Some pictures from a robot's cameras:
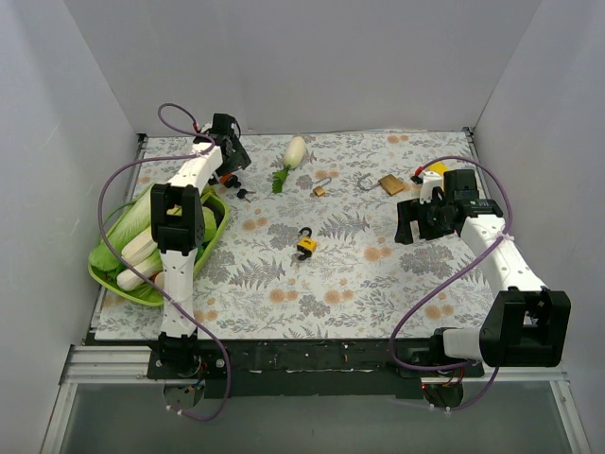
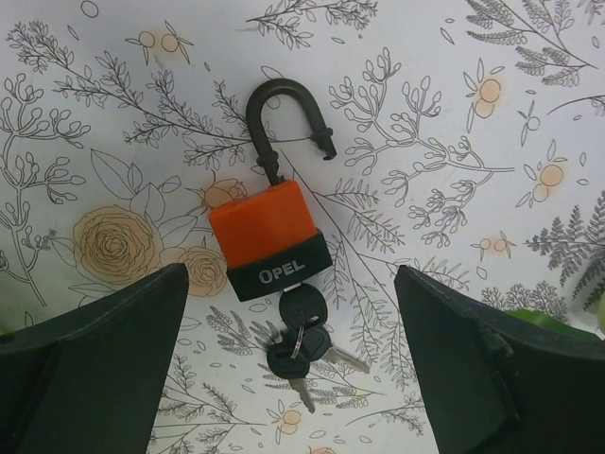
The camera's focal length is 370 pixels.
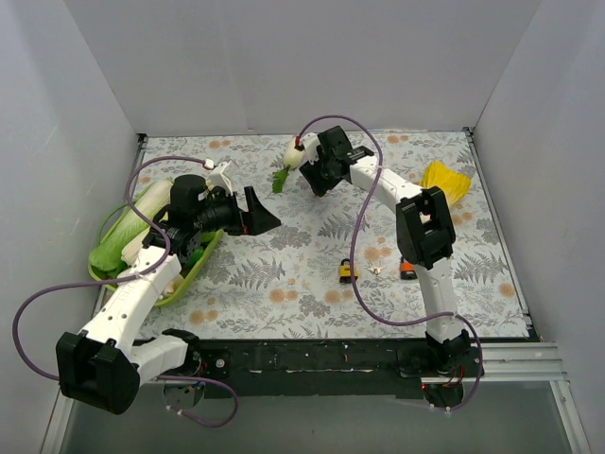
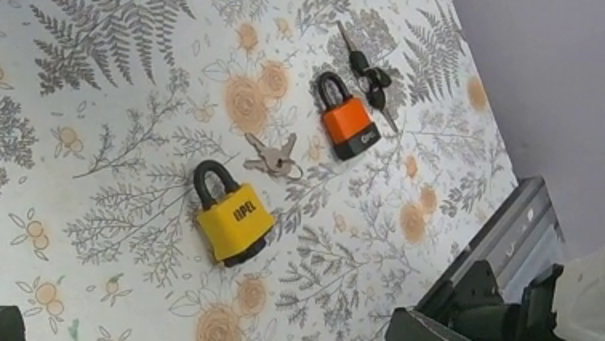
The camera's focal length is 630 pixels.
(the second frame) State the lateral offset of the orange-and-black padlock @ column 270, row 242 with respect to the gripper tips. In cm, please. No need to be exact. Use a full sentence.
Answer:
In the left-right direction, the orange-and-black padlock @ column 270, row 242 is displaced from the claw by 1 centimeter left.
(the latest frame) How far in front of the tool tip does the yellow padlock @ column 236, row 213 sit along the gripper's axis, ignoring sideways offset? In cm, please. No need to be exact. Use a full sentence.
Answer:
The yellow padlock @ column 236, row 213 lies ahead of the gripper tips, along the gripper axis, by 20 centimeters.
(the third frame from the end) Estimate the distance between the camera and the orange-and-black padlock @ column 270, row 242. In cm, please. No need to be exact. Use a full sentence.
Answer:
The camera is separated from the orange-and-black padlock @ column 270, row 242 by 16 centimeters.
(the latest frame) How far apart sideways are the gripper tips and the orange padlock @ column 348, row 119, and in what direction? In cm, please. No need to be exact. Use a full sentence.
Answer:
Taken left-right from the claw, the orange padlock @ column 348, row 119 is located 11 centimeters right.
